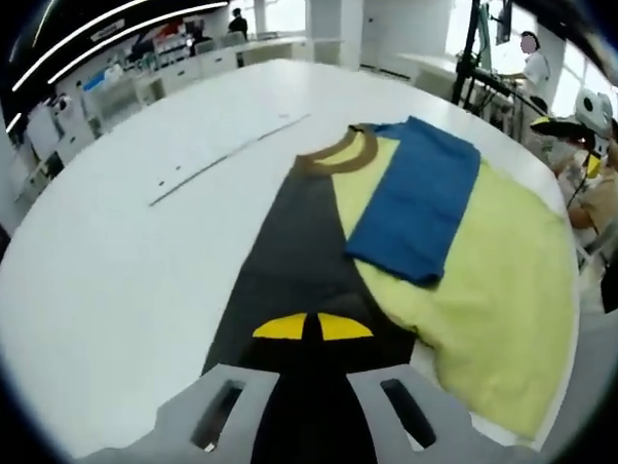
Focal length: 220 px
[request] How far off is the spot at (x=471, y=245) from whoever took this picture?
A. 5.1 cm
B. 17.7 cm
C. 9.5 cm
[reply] B
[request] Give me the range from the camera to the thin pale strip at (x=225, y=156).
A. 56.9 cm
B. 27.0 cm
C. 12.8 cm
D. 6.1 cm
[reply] B
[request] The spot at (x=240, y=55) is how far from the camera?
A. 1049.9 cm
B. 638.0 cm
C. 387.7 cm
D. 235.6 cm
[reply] D
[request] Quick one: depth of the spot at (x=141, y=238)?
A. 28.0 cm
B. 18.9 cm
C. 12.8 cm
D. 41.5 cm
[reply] B
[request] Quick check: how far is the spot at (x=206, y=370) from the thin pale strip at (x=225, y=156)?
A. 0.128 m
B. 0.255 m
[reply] B
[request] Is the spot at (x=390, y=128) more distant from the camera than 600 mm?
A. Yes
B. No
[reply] B
